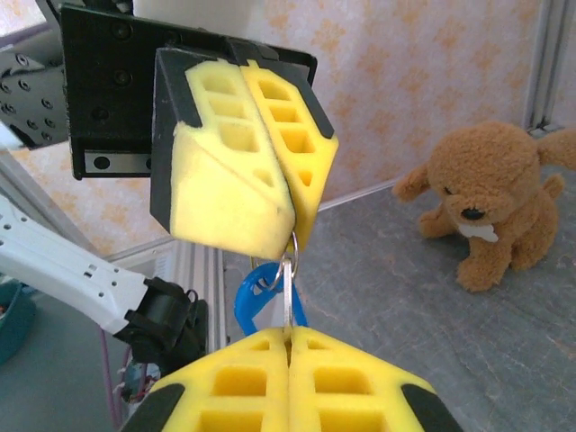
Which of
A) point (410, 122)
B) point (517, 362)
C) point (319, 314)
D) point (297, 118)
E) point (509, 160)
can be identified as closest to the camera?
point (297, 118)

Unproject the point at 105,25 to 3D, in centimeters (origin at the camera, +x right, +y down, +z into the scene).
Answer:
(-6.0, -6.1, 11.3)

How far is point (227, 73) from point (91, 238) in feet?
2.46

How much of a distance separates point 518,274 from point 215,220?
51.1 cm

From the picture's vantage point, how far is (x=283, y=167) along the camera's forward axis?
0.10 meters

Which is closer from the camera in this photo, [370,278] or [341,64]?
[370,278]

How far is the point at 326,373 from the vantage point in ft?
0.24

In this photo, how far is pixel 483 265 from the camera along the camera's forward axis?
0.46 meters

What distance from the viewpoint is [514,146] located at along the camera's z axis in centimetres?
36.9

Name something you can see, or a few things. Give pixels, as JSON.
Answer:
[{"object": "keyring", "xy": [268, 274]}]

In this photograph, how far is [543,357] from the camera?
1.285 feet

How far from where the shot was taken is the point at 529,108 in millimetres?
730

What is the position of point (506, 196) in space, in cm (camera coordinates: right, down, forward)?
(23.2, -1.8, 37.7)

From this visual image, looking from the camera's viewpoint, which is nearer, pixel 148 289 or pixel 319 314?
pixel 148 289

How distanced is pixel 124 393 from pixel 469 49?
0.81m

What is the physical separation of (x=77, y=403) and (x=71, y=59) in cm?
57.7

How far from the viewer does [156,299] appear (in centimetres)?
43.6

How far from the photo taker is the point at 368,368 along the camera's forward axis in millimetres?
70
